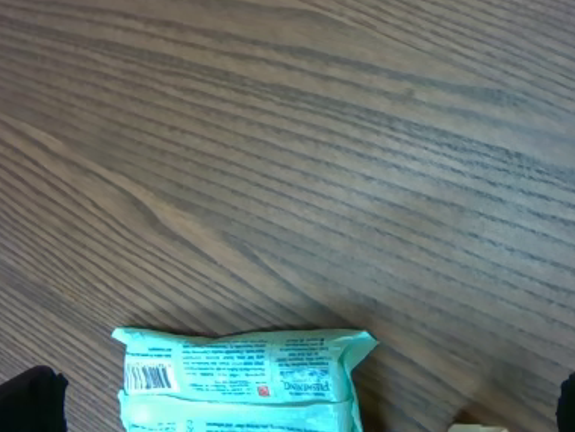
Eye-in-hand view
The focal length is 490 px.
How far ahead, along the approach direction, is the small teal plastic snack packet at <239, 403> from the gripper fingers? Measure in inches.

About 3.4in.

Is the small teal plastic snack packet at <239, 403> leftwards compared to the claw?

Yes.

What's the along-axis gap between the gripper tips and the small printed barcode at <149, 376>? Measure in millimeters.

That'd be 103mm.

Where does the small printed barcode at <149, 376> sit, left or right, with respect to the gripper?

The answer is left.

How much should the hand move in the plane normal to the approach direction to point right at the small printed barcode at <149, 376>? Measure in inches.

Shift 3.2in to the left and 3.6in down.

